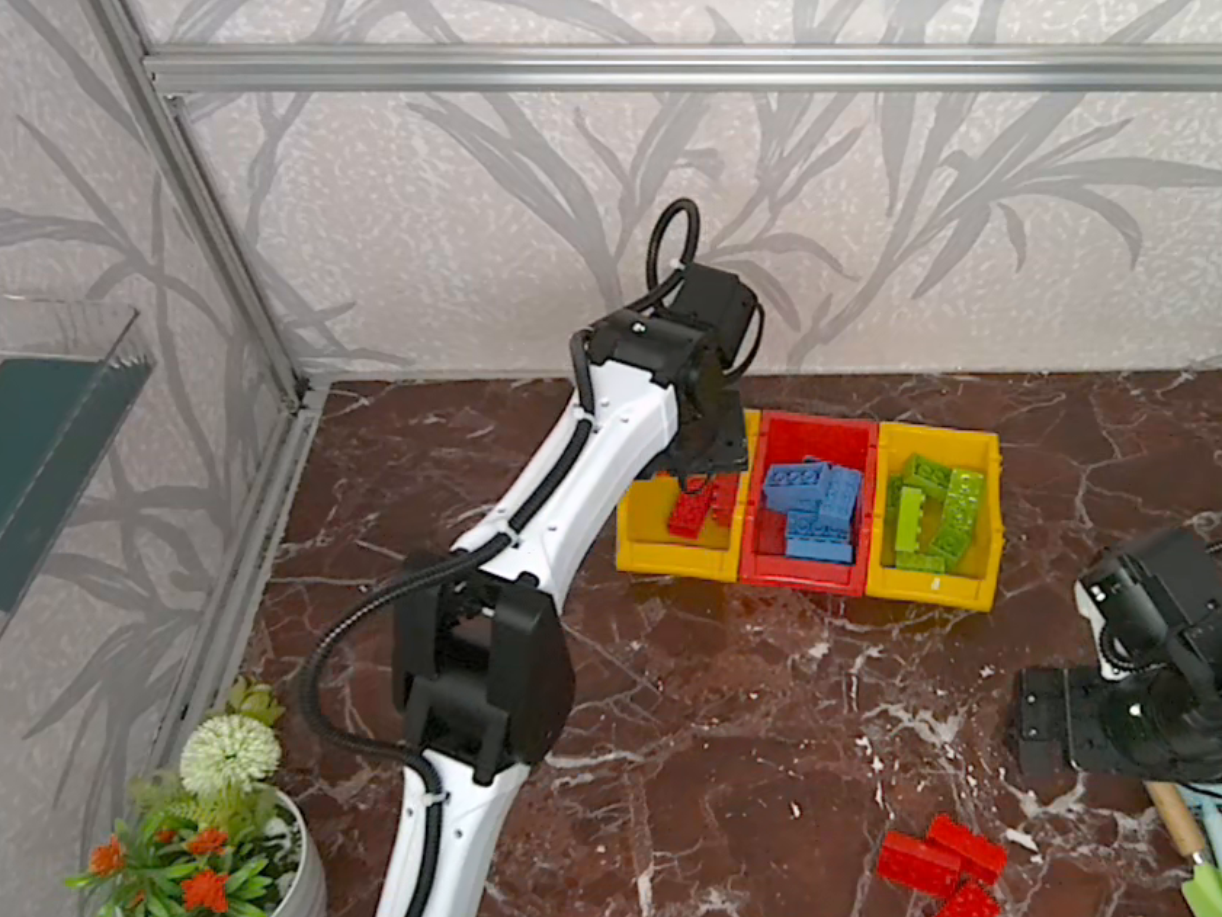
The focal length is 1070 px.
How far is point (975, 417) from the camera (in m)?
1.200
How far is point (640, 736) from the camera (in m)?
0.951
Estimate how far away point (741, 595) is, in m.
1.048
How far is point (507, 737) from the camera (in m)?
0.617
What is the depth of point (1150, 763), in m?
0.637
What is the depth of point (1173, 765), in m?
0.630
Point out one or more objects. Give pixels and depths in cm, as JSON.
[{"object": "green lego long diagonal", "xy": [908, 519], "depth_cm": 104.8}, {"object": "green lego near blue pile", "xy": [962, 500], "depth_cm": 109.0}]
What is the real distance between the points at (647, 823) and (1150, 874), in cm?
41.7
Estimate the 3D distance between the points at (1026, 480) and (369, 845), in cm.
72.6
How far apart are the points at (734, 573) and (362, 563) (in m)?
0.379
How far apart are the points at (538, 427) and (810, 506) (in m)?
0.333
